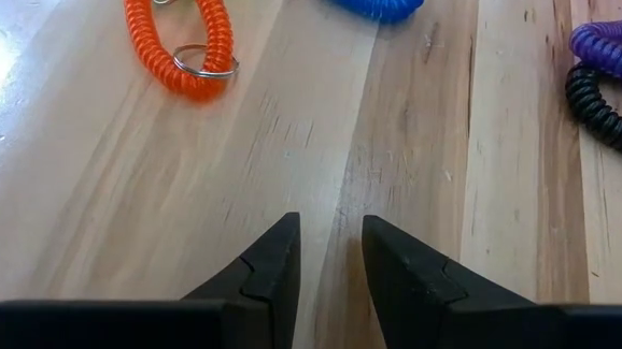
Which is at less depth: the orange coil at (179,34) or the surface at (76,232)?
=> surface at (76,232)
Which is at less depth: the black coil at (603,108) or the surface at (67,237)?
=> surface at (67,237)
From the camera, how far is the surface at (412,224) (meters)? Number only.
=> 0.123
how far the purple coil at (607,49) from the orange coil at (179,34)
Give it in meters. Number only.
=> 0.171
